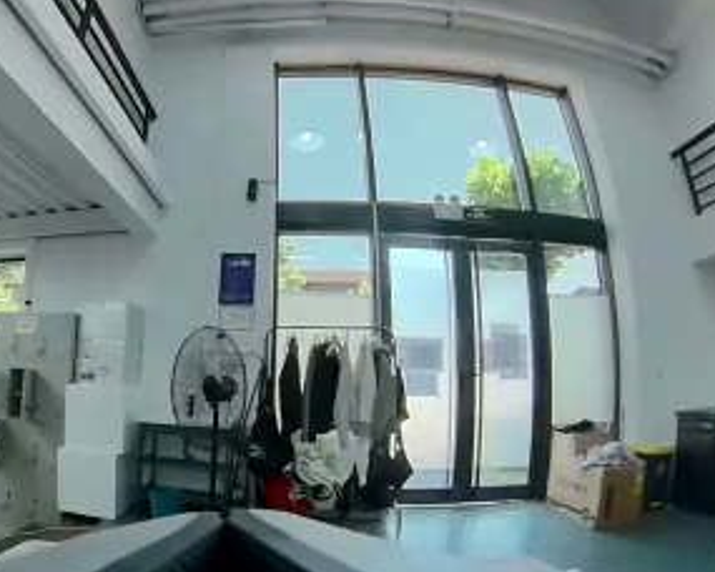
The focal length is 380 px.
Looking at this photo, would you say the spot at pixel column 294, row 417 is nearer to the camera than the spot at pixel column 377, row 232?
yes

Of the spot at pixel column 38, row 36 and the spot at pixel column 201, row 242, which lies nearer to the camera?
The nearer one is the spot at pixel column 38, row 36.

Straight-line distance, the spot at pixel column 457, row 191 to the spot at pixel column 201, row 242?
About 2.51 m.

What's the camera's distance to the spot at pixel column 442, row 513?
About 2.95 m.

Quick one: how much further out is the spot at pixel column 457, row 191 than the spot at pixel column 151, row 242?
by 0.94 m

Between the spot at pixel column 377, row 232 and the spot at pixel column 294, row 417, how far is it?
1.85 m

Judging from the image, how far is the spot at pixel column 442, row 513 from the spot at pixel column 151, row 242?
They're about 3.43 m apart.

